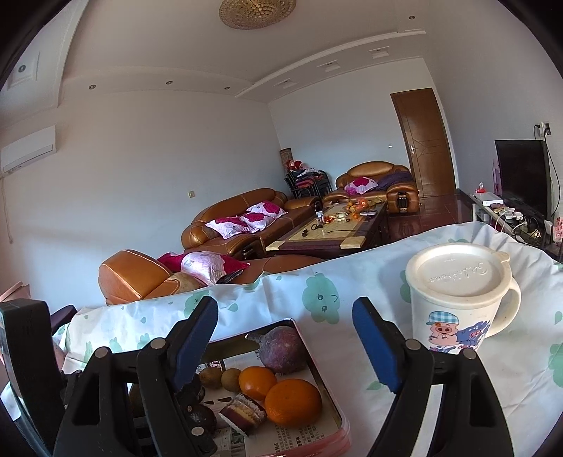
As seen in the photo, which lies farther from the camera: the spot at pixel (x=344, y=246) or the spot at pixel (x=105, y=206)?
The spot at pixel (x=105, y=206)
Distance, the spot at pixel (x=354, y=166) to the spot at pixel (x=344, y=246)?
3.14 metres
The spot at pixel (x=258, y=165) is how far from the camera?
3.86 metres
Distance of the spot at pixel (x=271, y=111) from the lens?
4.26 metres
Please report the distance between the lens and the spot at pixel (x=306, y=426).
0.13 metres
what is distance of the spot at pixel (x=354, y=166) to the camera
3.89 metres
